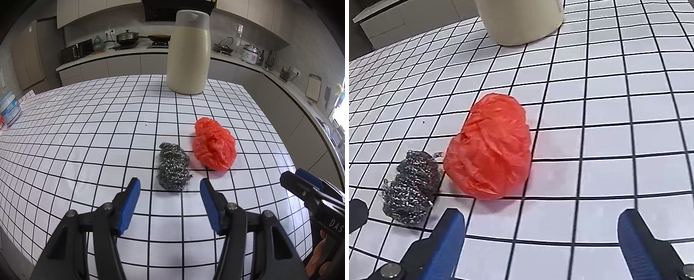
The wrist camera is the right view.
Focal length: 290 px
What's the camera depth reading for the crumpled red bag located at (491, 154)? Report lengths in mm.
Somewhere near 221 millimeters.
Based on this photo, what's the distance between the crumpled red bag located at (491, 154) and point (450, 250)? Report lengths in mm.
About 124 millimeters, straight-line.
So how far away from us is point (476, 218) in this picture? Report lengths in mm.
It's about 235 millimeters away.
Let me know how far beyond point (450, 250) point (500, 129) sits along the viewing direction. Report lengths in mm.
130 millimeters more distance.
